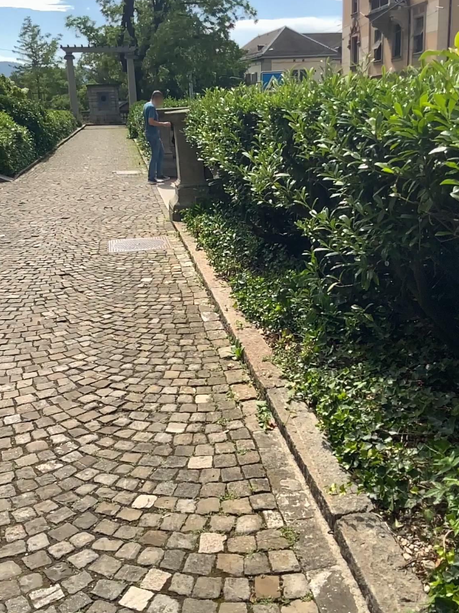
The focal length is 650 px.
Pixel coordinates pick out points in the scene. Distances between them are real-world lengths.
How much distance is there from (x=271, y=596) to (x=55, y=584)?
0.68 metres

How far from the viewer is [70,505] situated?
2.47 meters

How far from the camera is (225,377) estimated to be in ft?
11.8

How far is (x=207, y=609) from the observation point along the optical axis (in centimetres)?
194

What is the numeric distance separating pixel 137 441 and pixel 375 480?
1.12 meters

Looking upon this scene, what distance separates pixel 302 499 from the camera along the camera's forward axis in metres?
2.43

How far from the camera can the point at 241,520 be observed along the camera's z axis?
234 centimetres

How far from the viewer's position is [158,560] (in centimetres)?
216

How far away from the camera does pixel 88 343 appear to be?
419cm

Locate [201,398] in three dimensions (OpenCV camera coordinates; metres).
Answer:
(-0.15, 0.48, 3.36)

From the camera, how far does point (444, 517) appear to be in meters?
2.06

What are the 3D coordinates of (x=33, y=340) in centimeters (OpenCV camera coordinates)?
(-129, 23, 427)

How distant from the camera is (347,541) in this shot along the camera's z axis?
6.95 feet

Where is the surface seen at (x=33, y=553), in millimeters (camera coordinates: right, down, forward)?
(-662, 837, 2190)

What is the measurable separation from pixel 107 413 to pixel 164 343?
1.00 meters
